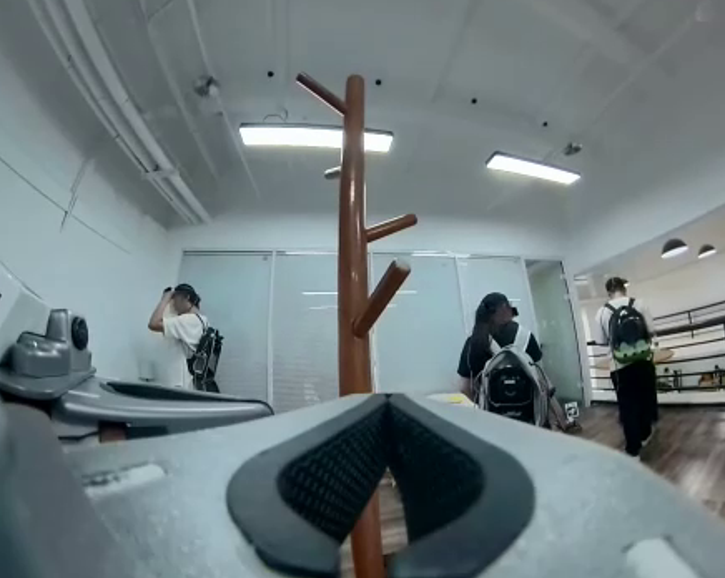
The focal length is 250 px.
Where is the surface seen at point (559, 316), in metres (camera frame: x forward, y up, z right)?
(3.057, -0.460, 2.896)

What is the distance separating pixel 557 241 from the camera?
3.220m

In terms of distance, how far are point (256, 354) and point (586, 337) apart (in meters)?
4.438

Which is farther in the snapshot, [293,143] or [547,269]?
[547,269]

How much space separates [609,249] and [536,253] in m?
1.076

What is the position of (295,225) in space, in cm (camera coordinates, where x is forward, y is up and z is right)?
(274.5, 71.4, -76.9)

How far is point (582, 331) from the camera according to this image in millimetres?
2928

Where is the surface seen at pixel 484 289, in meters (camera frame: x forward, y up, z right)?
(2.874, -0.026, 1.508)

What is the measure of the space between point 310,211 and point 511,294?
8.900 ft

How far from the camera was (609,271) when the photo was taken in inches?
110.28

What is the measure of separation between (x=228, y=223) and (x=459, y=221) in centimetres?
284.6

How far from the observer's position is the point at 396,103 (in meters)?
2.153

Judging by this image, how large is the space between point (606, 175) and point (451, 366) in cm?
343.2

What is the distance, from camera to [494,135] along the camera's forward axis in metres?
2.373

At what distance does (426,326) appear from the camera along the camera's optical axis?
269.5 cm

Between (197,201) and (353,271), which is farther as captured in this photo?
(197,201)

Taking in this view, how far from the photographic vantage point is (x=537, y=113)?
6.730ft

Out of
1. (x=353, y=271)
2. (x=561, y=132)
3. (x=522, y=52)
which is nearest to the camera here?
(x=353, y=271)

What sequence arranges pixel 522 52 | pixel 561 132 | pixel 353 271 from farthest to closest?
pixel 561 132 → pixel 522 52 → pixel 353 271

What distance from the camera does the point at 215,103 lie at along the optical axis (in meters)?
1.939

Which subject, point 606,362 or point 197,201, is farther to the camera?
point 606,362

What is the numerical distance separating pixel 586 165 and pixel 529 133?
3.945ft

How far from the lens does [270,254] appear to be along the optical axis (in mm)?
2637
